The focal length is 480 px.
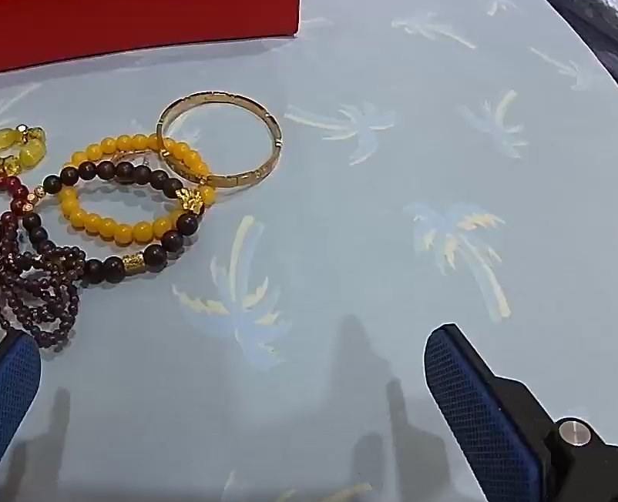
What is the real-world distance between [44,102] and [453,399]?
23.5 centimetres

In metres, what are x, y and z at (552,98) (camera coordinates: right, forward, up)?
(0.144, 0.241, 0.083)

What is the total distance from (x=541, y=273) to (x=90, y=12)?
0.830ft

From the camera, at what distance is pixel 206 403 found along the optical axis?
0.455ft

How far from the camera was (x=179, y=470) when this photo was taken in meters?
0.13

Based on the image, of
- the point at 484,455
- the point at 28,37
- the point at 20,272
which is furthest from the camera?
the point at 28,37

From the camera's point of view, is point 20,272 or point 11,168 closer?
point 20,272

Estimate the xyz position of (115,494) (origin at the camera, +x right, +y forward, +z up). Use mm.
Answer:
(-53, 119, -73)

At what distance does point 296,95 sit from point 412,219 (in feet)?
0.29

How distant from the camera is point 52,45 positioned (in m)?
0.23

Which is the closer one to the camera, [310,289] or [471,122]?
[310,289]

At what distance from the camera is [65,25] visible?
0.713 ft

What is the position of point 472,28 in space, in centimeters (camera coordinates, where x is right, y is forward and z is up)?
(11.4, 27.9, 14.3)

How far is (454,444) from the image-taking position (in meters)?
0.14

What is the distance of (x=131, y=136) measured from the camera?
19.7 cm

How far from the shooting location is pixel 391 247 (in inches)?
6.94

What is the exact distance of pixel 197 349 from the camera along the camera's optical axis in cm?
14.9

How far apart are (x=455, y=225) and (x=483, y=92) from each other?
99 mm

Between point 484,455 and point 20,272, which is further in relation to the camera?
point 20,272

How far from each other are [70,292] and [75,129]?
97 millimetres

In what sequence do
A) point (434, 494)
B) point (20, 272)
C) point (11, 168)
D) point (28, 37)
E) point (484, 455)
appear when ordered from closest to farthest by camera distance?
point (484, 455) → point (434, 494) → point (20, 272) → point (11, 168) → point (28, 37)

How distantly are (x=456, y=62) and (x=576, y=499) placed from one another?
0.24 m

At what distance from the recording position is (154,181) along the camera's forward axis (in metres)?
0.18
